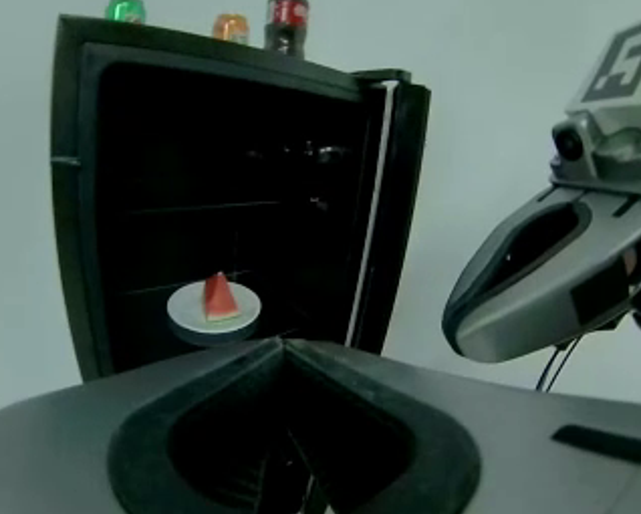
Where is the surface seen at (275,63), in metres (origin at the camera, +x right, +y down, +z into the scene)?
(-0.040, -0.187, 0.254)

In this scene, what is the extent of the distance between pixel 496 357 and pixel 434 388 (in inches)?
2.68

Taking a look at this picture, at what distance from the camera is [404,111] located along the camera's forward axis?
352mm

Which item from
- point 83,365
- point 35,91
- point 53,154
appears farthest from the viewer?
point 35,91

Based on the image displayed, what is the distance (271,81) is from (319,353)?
0.260 m

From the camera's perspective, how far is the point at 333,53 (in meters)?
0.712

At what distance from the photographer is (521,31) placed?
50.3 cm

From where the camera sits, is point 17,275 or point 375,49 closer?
point 17,275

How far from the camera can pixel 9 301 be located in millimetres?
406

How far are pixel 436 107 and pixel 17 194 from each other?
879 millimetres

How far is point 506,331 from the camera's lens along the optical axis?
0.120 metres

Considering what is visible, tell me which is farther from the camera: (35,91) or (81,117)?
(35,91)

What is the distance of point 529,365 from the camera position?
0.705 meters

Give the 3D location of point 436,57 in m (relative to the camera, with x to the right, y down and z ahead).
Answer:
(0.288, -0.452, 0.605)

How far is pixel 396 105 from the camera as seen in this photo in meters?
0.350

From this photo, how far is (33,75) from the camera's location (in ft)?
0.996

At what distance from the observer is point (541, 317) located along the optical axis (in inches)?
4.41

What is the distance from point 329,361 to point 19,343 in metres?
0.708

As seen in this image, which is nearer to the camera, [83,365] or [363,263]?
[83,365]

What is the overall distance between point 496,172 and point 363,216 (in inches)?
16.26

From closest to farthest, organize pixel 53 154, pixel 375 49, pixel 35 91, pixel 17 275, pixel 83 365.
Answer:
pixel 53 154 → pixel 83 365 → pixel 35 91 → pixel 17 275 → pixel 375 49

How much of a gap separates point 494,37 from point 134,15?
2.373 ft

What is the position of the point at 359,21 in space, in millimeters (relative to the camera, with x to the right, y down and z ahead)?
(123, -607, 652)
